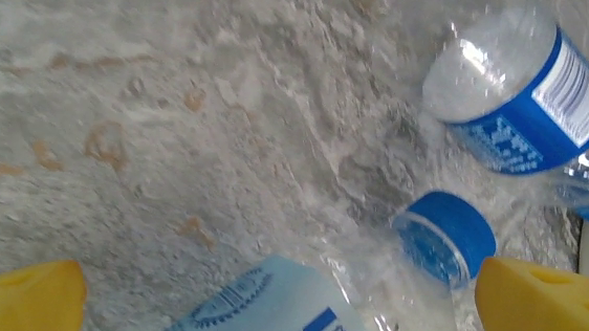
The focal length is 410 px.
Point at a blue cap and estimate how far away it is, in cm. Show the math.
Position in the image: (448, 238)
Endpoints: (417, 265), (474, 207)
Size in the image = √((474 − 417)² + (265 − 207)²) = 81 px
Actual size ≈ 2.9 cm
Depth = focal length × actual size / size in the image = 410 × 2.9 / 81 = 14.7 cm
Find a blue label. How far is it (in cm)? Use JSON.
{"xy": [547, 125], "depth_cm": 14.8}
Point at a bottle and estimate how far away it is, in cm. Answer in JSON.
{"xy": [466, 43], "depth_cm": 15.4}
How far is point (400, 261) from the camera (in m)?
0.177
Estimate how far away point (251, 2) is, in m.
0.163
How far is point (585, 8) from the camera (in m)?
0.248
